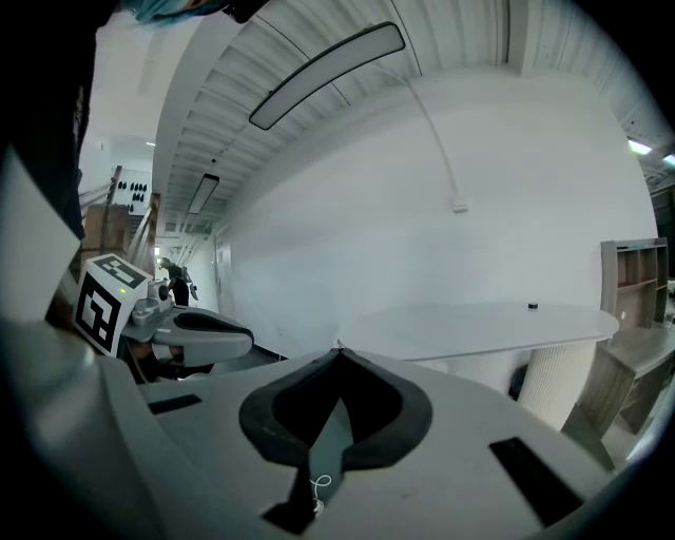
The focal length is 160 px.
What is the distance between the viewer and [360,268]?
3.719 feet

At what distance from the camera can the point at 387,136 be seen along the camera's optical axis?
0.966 metres

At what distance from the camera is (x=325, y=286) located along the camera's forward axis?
1.309m

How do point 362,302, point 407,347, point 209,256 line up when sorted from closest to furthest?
point 407,347 < point 362,302 < point 209,256

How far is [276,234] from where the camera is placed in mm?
1659

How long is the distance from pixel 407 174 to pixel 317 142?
100.1 cm

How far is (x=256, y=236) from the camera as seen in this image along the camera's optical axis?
189.5cm

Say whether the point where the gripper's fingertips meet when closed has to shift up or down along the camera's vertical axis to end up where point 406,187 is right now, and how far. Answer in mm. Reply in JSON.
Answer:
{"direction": "up", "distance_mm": 591}

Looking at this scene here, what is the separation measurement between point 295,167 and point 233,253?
175.0cm

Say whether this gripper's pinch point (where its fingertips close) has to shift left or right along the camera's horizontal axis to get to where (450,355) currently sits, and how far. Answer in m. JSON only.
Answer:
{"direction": "right", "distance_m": 0.310}

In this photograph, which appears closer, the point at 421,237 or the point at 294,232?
the point at 421,237

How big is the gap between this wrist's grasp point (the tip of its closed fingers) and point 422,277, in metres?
0.950

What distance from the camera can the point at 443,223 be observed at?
2.712ft

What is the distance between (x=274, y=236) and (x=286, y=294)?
65.6 cm

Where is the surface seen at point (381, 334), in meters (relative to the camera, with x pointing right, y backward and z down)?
(0.160, -0.580, 0.255)

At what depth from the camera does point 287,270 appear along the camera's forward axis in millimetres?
1566

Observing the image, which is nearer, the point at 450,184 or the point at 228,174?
the point at 450,184

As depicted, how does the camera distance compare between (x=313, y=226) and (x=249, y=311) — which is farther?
(x=249, y=311)

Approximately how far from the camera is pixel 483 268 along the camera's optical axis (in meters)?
0.712

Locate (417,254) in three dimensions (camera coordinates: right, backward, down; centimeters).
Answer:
(47.5, -92.1, -8.9)

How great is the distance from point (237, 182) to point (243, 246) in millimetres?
1098

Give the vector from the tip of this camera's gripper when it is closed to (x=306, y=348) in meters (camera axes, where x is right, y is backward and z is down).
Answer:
(-0.327, -1.363, 0.738)

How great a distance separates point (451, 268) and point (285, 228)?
1496 millimetres

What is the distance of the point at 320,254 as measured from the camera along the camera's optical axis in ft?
4.364

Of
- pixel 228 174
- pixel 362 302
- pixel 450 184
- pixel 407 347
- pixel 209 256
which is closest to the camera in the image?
pixel 407 347

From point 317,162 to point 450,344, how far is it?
64.34 inches

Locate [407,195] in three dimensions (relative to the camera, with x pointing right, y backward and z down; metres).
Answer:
(0.439, -0.932, -0.478)
